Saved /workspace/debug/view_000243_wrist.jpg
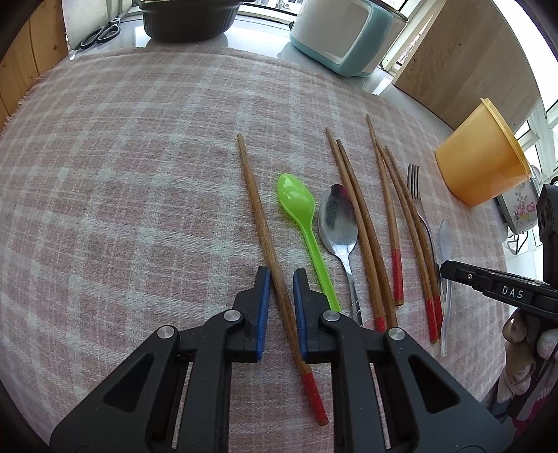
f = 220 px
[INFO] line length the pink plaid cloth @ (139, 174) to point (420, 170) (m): 0.306
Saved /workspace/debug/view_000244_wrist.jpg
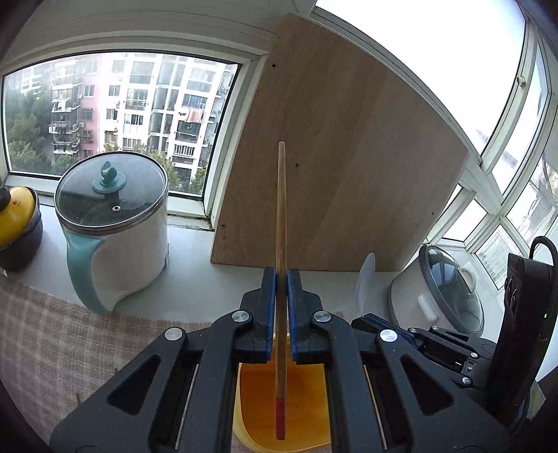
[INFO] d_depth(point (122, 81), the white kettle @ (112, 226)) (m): 0.067
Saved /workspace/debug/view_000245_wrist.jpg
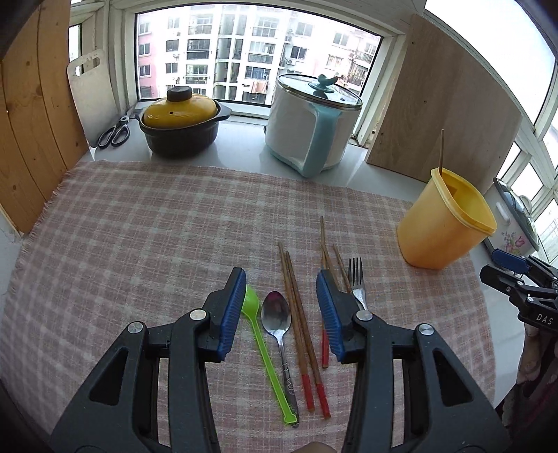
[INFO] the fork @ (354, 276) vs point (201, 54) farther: point (201, 54)
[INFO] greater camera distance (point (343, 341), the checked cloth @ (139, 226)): checked cloth @ (139, 226)
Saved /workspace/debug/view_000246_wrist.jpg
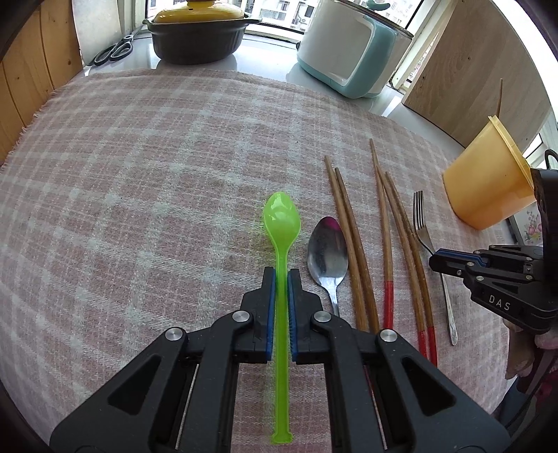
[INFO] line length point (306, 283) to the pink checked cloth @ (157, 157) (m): 0.160
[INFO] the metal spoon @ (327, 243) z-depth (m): 0.151
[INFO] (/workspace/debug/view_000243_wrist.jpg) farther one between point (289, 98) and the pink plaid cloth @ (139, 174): point (289, 98)
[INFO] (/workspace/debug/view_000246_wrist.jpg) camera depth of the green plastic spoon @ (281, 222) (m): 0.133
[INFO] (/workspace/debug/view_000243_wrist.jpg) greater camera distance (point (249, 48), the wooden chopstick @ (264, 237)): point (249, 48)
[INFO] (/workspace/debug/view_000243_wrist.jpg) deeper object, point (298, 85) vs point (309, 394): point (298, 85)
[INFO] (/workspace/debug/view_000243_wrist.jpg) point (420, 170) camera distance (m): 0.234
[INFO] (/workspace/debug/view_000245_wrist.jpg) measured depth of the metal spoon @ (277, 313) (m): 0.223
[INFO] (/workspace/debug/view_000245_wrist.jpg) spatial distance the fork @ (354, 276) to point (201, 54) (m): 0.592
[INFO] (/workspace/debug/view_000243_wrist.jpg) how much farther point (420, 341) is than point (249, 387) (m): 0.043
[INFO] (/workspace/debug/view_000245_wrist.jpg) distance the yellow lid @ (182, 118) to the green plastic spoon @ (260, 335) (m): 0.340
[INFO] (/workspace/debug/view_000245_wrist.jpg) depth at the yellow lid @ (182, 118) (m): 0.303
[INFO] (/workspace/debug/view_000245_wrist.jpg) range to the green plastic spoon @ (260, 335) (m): 0.208
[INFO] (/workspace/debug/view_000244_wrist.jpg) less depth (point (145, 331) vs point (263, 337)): point (263, 337)
